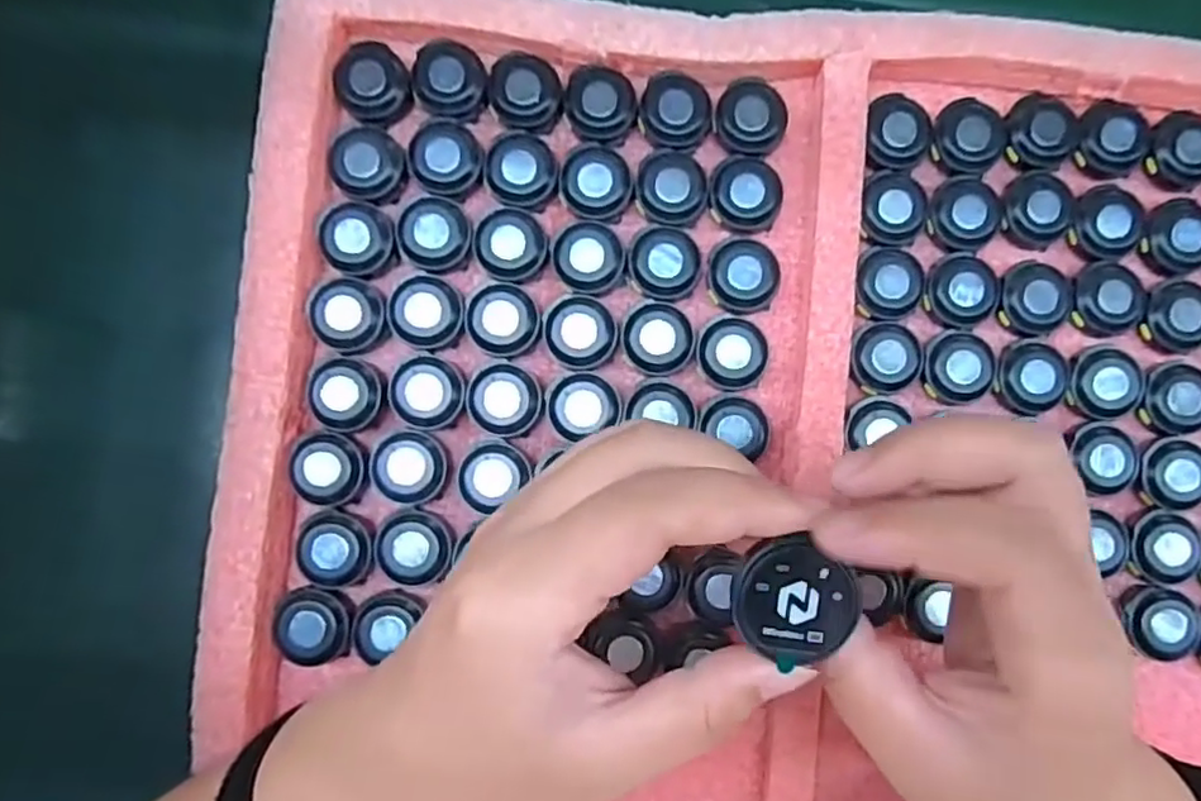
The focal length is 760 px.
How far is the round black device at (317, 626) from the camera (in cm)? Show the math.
Opposite edges: (310, 586), (310, 666)
Actual size ≈ 3.1 cm
Apparent size = 666 − 586 = 80 px
Distance = focal length × actual size ÷ apparent size = 760 × 3.1 ÷ 80 = 29.4 cm
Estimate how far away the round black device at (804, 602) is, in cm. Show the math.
Opposite edges: (787, 534), (787, 673)
Actual size ≈ 3.2 cm
Apparent size = 673 − 534 = 139 px
Distance = focal length × actual size ÷ apparent size = 760 × 3.2 ÷ 139 = 17.5 cm
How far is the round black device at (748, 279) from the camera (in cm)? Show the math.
Opposite edges: (744, 238), (744, 311)
Actual size ≈ 3.0 cm
Apparent size = 311 − 238 = 73 px
Distance = focal length × actual size ÷ apparent size = 760 × 3.0 ÷ 73 = 31.2 cm
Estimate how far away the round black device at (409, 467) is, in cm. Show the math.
Opposite edges: (370, 468), (447, 468)
Actual size ≈ 3.1 cm
Apparent size = 447 − 370 = 77 px
Distance = focal length × actual size ÷ apparent size = 760 × 3.1 ÷ 77 = 30.6 cm
